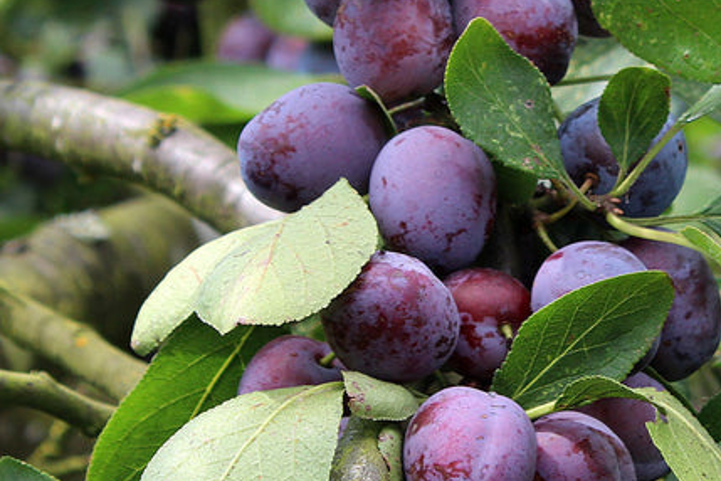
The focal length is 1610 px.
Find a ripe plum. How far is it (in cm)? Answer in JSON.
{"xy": [310, 145], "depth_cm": 40.8}
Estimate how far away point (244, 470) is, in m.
0.364
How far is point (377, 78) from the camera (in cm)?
42.9
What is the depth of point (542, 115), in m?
0.418
